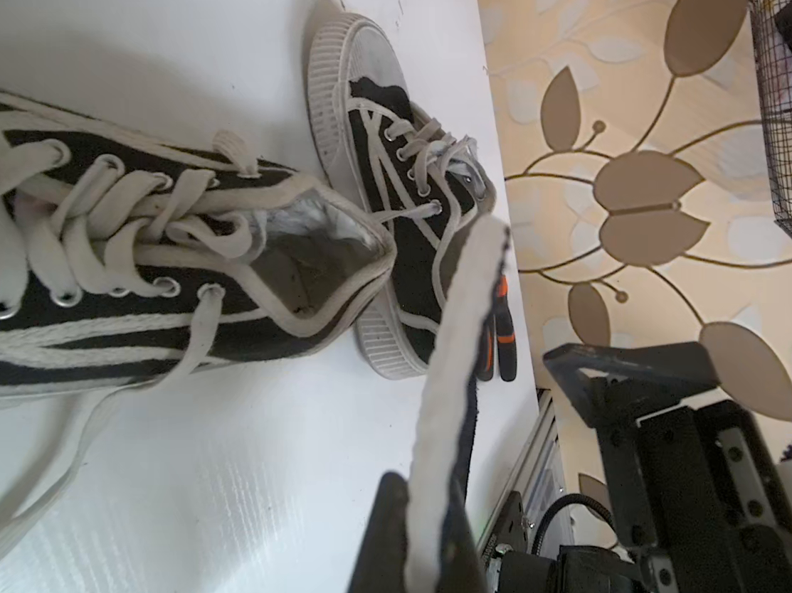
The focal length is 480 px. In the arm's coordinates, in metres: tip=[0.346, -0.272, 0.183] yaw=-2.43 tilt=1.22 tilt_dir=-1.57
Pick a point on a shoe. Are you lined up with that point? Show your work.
Shoe: pixel (108, 245)
Going straight down, the gripper lands at: (23, 455)
Offset right in the image ≈ -0.018 m (measured in the arm's xy plane; from this camera angle, the point appears right of the landing spot)
Offset up in the image ≈ 0.059 m
Image right, in the arm's axes = (cos(yaw), sin(yaw)) = (cos(-2.43), sin(-2.43)) = (-0.757, -0.653)
Image up, in the arm's axes = (-sin(yaw), cos(yaw)) = (0.653, -0.757)
Move = offset right × image right + offset up × image up = -0.018 × (-0.757, -0.653) + 0.059 × (0.653, -0.757) = (0.052, -0.033) m
Target = tip + move = (0.346, -0.272) + (0.052, -0.033) = (0.398, -0.305) m
Distance to move = √(0.052² + (-0.033)²) = 0.062 m
Lined up (within 0.02 m)? 0.062 ≥ 0.02, so no
